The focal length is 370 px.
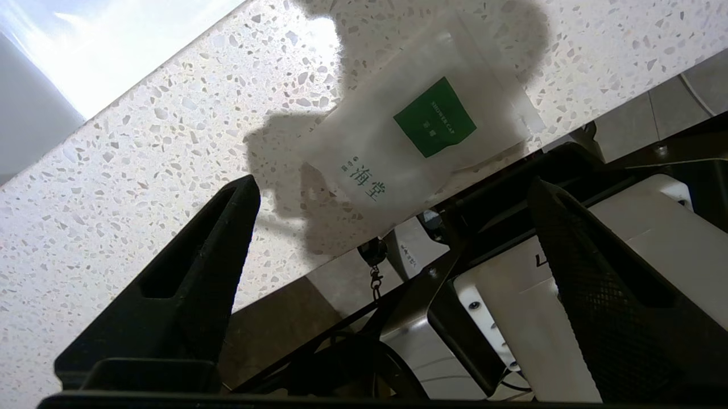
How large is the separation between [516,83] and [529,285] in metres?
0.180

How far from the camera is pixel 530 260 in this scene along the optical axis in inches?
12.26

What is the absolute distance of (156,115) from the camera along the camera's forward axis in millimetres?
175

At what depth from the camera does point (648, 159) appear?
1.045 feet

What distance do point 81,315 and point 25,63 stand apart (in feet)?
0.629

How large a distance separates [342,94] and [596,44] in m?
0.119

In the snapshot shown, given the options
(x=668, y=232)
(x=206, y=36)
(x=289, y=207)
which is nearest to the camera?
(x=206, y=36)

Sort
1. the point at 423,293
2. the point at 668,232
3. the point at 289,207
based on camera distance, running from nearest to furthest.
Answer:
the point at 289,207
the point at 668,232
the point at 423,293

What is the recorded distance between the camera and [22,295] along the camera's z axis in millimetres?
222

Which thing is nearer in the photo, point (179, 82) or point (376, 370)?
point (179, 82)

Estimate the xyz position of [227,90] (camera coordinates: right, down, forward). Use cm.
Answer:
(-6.4, -5.6, 17.2)

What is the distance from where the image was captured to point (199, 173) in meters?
0.190

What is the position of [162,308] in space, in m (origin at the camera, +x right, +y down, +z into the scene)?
(-0.042, 0.020, 0.077)

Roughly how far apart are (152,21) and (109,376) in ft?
0.945

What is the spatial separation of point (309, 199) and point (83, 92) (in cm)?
22.5

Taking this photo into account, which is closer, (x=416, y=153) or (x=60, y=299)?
(x=416, y=153)

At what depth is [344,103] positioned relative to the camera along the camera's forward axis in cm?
17.6

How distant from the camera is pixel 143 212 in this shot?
19.9 centimetres

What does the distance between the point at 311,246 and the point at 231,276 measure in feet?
0.359

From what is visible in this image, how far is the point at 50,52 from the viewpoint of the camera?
273 millimetres

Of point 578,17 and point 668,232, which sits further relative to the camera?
point 668,232

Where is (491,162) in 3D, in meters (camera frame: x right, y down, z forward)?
(0.067, -0.026, 0.196)

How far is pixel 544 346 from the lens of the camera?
0.838 ft
